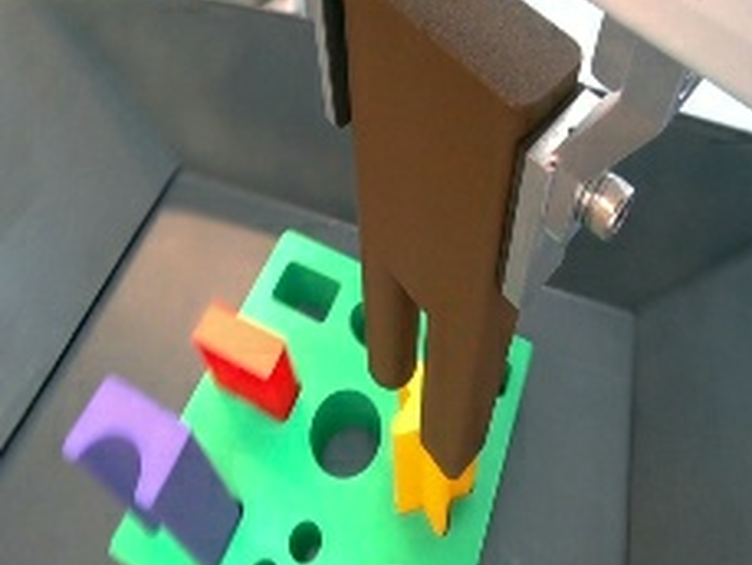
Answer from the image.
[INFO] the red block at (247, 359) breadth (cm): 5.4
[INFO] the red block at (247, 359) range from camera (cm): 34.6
